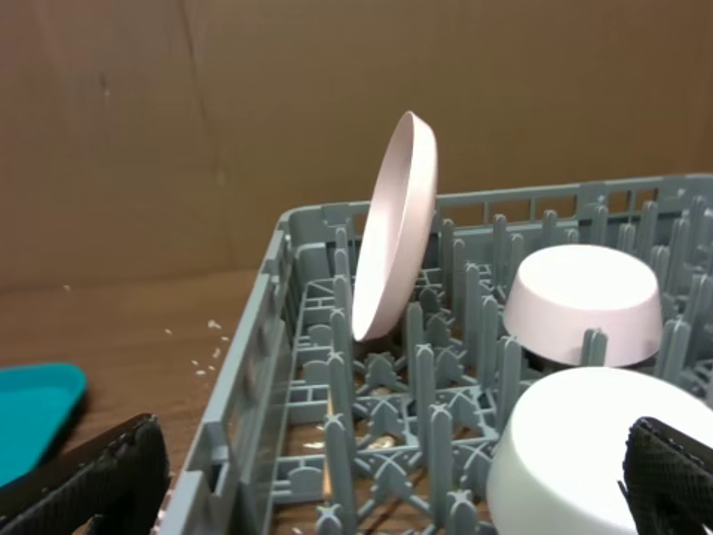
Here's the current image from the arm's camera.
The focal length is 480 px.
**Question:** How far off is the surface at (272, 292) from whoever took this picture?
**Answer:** 377 mm

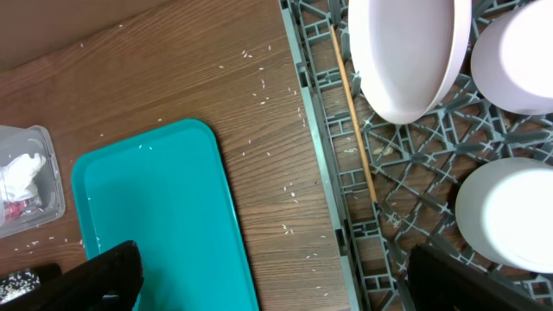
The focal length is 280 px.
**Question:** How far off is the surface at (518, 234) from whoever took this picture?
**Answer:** 261 mm

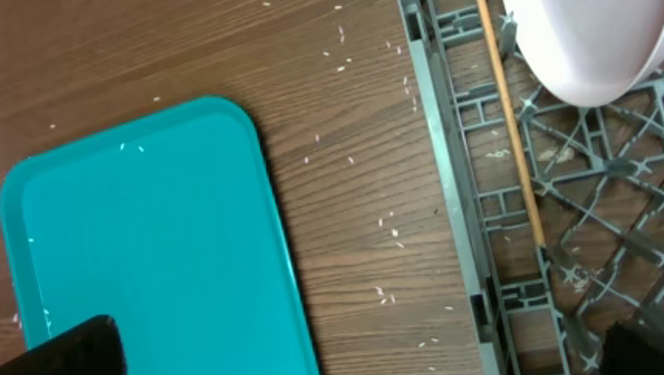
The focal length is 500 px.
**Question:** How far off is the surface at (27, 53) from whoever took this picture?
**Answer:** 540 mm

